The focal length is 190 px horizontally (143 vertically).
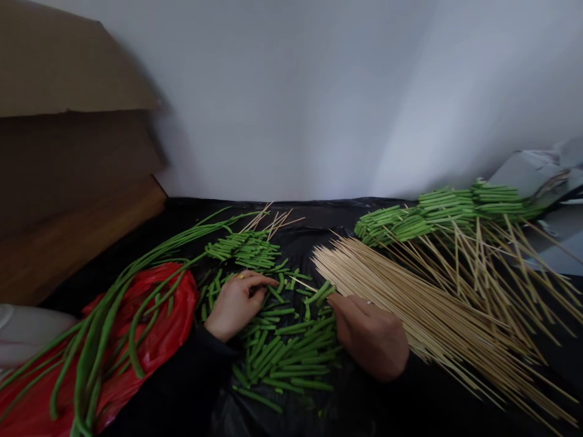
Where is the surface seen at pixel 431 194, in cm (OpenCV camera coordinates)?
(25.6, -5.8, 36.4)

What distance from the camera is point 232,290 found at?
0.884ft

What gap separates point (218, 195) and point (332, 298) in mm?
518

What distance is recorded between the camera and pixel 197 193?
0.61 metres

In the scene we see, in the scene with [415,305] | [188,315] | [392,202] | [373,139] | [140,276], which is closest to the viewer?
[188,315]

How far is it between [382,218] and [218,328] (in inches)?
15.28

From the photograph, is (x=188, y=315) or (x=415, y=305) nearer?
(x=188, y=315)

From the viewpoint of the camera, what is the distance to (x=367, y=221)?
429mm

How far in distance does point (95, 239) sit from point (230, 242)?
0.979 ft

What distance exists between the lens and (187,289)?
0.31 meters

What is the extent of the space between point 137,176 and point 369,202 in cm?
66.8

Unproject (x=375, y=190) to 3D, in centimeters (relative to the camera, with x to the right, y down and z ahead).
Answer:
(25.1, -10.9, 58.6)

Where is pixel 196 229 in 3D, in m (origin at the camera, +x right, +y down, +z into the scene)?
(-0.259, 0.041, 0.502)

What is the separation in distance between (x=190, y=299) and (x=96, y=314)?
15.0 cm

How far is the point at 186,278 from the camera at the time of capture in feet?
1.10

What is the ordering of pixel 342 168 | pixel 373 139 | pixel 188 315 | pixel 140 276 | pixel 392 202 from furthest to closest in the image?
1. pixel 392 202
2. pixel 342 168
3. pixel 373 139
4. pixel 140 276
5. pixel 188 315

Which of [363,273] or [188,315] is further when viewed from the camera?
[363,273]

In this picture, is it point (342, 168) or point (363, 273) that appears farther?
point (342, 168)

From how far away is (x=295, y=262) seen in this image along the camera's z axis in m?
0.41

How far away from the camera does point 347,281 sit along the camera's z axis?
0.36 metres

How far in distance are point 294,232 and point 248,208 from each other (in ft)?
0.70

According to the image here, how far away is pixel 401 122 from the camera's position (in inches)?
17.48

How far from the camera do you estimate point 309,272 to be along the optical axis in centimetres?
39.0
